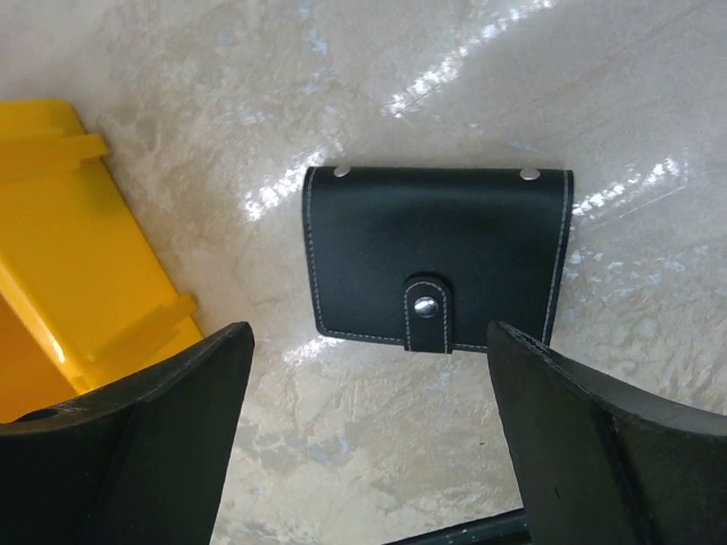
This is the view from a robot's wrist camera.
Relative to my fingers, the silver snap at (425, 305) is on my right.
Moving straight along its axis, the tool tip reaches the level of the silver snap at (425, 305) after 2.8 cm.
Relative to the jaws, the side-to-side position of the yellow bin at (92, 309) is 11.6 cm left.
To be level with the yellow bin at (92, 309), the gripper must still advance 2.7 cm.
